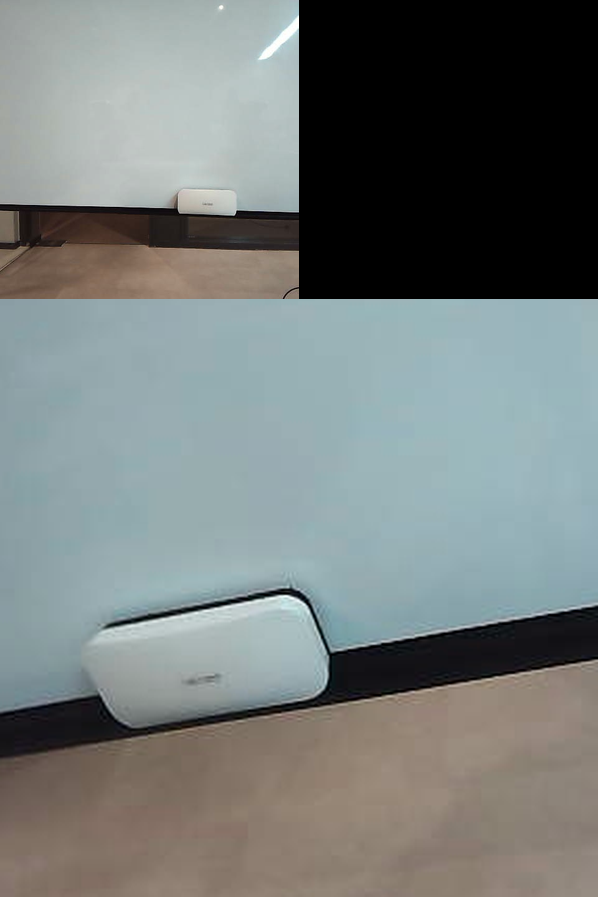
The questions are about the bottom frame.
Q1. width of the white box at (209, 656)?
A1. ~6.2 centimeters.

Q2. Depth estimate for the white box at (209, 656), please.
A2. ~50.3 centimeters.

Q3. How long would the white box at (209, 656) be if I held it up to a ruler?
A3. ~13.3 centimeters.

